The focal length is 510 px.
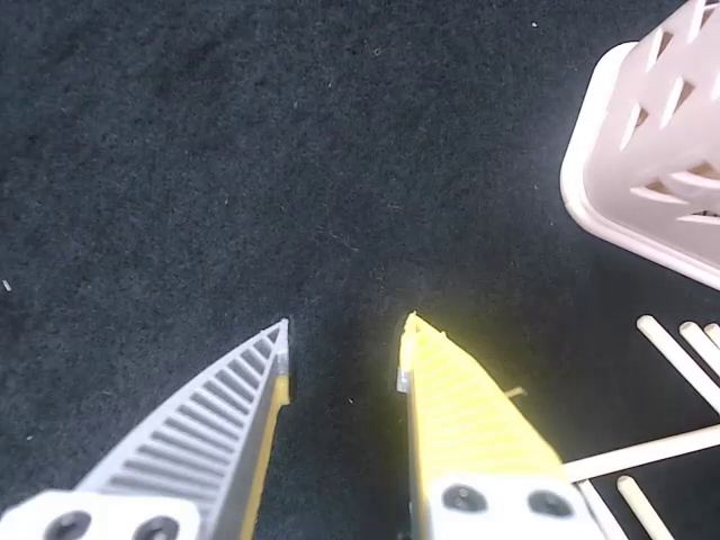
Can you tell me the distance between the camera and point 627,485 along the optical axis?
0.162 meters

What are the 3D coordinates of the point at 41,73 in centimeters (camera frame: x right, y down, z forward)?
(-9.0, -5.6, 15.1)

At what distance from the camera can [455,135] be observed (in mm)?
168

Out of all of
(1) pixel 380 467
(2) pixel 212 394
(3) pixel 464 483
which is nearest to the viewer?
(3) pixel 464 483

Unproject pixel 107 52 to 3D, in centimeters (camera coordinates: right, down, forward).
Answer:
(-7.2, -6.3, 15.4)

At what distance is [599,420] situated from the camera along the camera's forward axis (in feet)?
0.537

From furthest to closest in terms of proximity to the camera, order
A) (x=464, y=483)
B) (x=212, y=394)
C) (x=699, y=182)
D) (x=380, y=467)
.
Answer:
1. (x=380, y=467)
2. (x=699, y=182)
3. (x=212, y=394)
4. (x=464, y=483)

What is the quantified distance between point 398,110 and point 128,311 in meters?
0.103

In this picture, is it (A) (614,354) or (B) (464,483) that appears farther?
(A) (614,354)

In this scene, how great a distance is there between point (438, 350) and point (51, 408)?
0.107m

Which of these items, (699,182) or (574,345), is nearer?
(699,182)

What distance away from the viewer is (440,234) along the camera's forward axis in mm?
163

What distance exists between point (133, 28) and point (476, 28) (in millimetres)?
110

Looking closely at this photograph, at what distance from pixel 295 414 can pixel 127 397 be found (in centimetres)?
4.7

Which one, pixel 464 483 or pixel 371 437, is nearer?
pixel 464 483

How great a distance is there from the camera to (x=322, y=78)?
16.3 cm

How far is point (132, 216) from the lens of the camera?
15.0 cm

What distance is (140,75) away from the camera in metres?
0.155

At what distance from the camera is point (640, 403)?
0.166 meters

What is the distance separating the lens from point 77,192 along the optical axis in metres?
0.148

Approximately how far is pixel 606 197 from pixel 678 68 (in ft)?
0.141

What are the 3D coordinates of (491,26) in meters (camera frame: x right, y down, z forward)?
(0.049, -0.080, 0.174)

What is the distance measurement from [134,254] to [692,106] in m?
0.149
